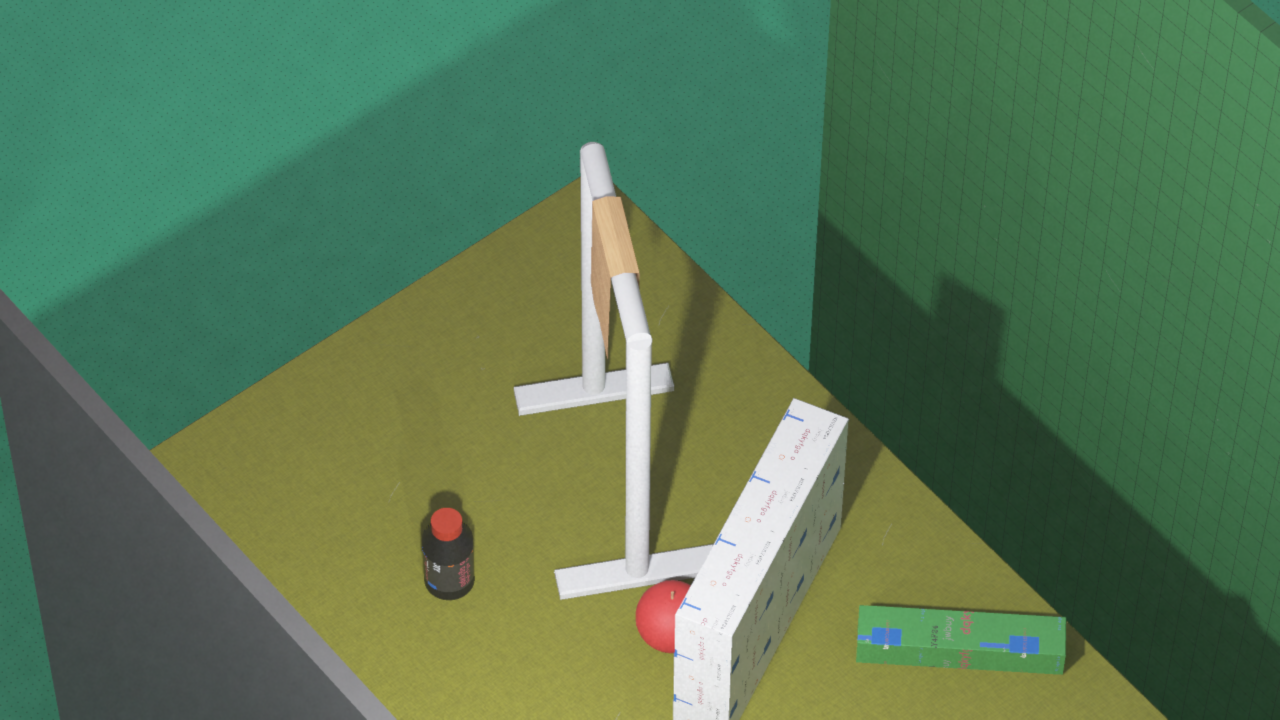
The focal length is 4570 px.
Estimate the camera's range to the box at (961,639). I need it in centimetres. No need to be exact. Roughly 444 cm
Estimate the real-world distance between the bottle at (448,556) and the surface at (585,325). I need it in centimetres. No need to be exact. Roughly 28 cm
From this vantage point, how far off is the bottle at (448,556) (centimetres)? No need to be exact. Roughly 445 cm
